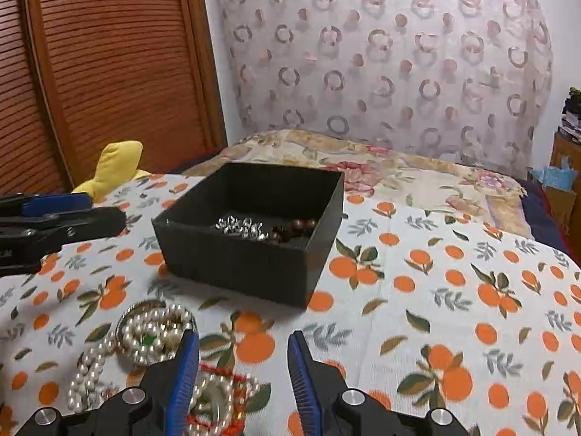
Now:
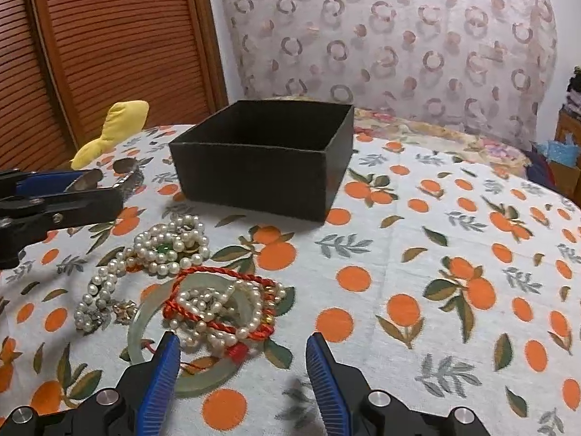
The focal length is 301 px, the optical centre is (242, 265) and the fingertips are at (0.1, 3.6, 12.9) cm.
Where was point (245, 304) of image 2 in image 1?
[219, 401]
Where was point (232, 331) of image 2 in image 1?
[207, 427]
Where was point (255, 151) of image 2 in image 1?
[238, 241]
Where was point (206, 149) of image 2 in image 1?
[190, 233]
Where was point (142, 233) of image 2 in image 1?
[127, 315]
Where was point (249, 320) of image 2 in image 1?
[222, 417]
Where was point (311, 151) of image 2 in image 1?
[293, 247]
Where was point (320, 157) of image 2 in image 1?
[303, 254]
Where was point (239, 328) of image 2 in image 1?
[213, 425]
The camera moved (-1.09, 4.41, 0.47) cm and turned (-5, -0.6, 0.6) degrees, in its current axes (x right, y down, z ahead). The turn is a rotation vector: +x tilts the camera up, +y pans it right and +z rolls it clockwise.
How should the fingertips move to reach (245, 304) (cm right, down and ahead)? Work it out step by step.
Same point in image 1: (219, 401)
Lens distortion: too large to triangulate
Depth by eye ≈ 15.5 cm
Right of the camera = (x - centre x) · depth / focal length = (245 - 242) · 15.5 / 301 = 0.2 cm
Down from the camera = (y - centre y) · depth / focal length = (304 - 265) · 15.5 / 301 = 2.0 cm
From the fingertips = (right, down, depth) - fingertips = (0.2, 2.0, 15.5) - (0.1, 3.6, 12.9) = (0.1, -1.6, 2.6) cm
Is that point where the fingertips would close? no
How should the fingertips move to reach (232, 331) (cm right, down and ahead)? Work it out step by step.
Same point in image 1: (207, 427)
Lens distortion: too large to triangulate
Depth by eye ≈ 14.5 cm
Right of the camera = (x - centre x) · depth / focal length = (232 - 242) · 14.5 / 301 = -0.5 cm
Down from the camera = (y - centre y) · depth / focal length = (331 - 265) · 14.5 / 301 = 3.2 cm
From the fingertips = (right, down, depth) - fingertips = (-0.5, 3.2, 14.5) - (0.1, 3.6, 12.9) = (-0.6, -0.4, 1.6) cm
Is that point where the fingertips would close? no
